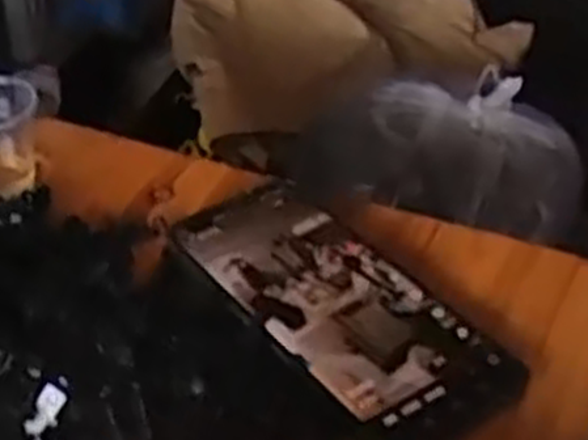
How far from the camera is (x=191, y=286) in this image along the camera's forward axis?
1.539 ft

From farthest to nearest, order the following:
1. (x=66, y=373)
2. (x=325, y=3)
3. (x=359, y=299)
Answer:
1. (x=325, y=3)
2. (x=359, y=299)
3. (x=66, y=373)

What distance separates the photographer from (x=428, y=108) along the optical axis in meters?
0.879

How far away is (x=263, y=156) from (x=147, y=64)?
40.4 centimetres

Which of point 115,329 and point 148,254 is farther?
point 148,254

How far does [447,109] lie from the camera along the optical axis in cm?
88.0

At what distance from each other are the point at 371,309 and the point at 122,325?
0.365 ft

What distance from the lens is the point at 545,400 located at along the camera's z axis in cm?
44.0

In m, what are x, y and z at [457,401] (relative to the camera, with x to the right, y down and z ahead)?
(0.064, 0.072, 0.427)

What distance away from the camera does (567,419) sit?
43.4 centimetres

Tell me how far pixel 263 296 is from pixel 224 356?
0.045 m

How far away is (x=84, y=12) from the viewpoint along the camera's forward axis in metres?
1.273

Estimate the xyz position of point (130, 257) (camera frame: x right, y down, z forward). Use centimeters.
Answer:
(-7.9, 1.8, 49.8)

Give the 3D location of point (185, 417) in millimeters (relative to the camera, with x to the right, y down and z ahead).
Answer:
(-43, 77, 405)

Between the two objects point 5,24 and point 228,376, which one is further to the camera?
point 5,24

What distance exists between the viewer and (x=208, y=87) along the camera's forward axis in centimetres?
96.7

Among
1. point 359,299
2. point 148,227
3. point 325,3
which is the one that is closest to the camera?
point 359,299

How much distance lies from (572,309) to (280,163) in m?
0.539

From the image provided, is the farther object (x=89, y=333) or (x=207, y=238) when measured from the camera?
(x=207, y=238)

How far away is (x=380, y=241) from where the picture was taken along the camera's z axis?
50.6 cm

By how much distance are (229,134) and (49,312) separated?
0.565m

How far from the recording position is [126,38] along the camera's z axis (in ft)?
4.312

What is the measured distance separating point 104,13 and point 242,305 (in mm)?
905
